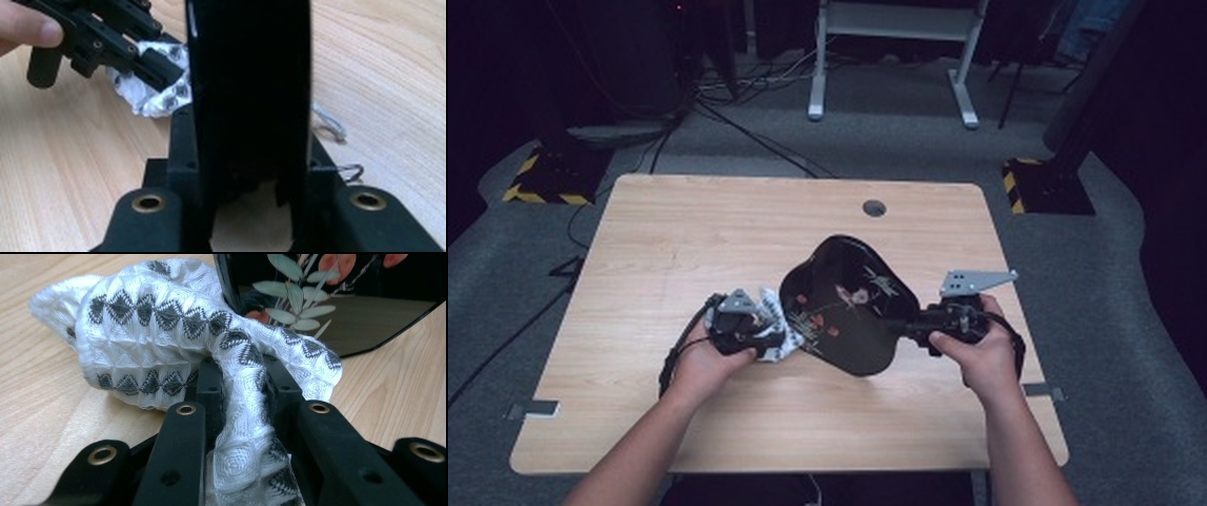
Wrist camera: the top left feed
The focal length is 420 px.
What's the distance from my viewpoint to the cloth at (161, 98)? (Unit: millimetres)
268 millimetres.
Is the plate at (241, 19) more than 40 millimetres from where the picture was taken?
Yes.
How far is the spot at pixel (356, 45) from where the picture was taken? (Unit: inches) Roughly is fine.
13 inches.
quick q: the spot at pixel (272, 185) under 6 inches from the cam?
Yes.
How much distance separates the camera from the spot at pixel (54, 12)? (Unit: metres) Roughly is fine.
0.24 metres.
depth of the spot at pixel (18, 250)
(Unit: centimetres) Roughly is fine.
26 centimetres.
